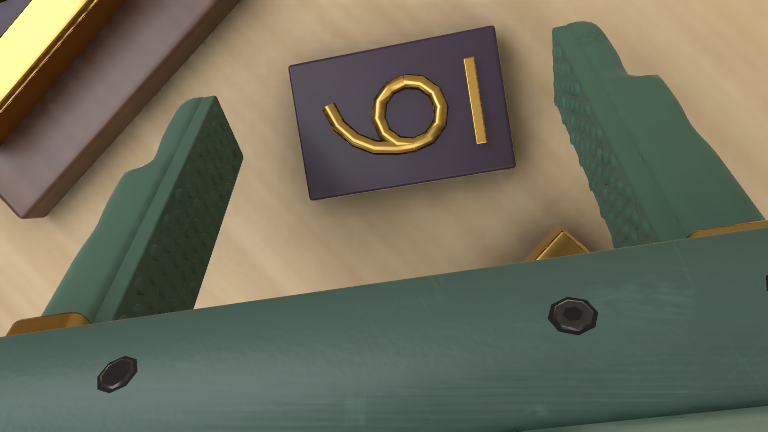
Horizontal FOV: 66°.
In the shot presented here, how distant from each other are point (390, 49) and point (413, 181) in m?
0.038

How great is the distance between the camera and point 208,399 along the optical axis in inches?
2.42

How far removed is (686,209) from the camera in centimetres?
8.4

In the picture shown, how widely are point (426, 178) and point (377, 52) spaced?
0.038m

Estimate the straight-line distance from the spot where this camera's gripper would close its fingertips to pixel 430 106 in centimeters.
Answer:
2.1

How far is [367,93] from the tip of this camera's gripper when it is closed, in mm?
20

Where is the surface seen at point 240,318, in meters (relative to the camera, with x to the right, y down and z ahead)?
(-0.017, 0.012, 0.069)

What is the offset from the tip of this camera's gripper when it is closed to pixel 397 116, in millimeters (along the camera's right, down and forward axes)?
(3, 2, 18)

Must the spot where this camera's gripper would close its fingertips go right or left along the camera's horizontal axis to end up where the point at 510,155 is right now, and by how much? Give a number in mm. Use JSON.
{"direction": "right", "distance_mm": 35}

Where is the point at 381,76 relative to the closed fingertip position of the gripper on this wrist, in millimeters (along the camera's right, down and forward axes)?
(-1, -9, 18)

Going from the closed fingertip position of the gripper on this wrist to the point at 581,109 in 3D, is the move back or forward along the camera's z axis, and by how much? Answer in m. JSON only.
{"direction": "back", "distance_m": 0.033}

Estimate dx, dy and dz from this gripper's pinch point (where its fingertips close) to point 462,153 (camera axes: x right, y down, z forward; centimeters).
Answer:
(2.2, 1.3, 1.6)

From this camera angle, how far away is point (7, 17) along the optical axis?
16.9 centimetres

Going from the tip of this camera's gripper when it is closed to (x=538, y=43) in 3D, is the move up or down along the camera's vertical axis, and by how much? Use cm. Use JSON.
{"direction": "up", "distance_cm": 2.0}

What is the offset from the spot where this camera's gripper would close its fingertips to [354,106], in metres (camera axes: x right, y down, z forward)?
(-0.009, -0.001, 0.019)

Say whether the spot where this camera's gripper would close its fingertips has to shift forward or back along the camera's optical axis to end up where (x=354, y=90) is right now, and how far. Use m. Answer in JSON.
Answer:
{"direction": "forward", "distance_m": 0.019}

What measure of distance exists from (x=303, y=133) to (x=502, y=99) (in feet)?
0.188

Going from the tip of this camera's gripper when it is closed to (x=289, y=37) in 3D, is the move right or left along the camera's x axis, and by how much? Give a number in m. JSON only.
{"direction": "left", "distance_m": 0.029}

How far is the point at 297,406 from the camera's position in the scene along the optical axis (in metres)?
0.058

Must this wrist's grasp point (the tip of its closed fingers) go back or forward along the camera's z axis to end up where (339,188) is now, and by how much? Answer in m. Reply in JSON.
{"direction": "forward", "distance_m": 0.021}
